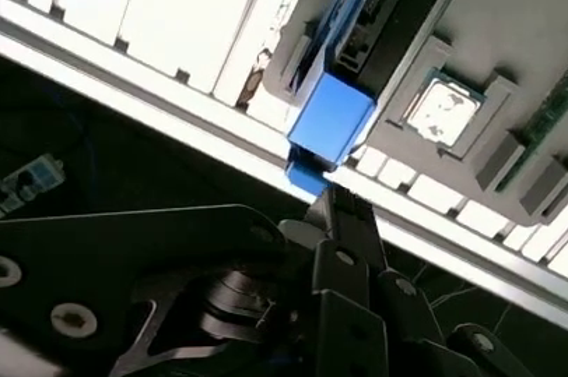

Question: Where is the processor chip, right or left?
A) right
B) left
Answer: A)

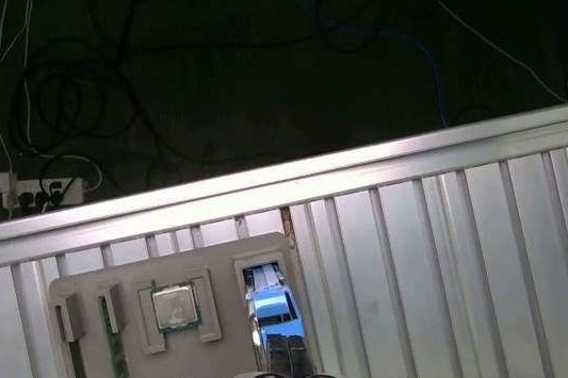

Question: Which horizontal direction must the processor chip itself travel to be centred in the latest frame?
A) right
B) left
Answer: A)

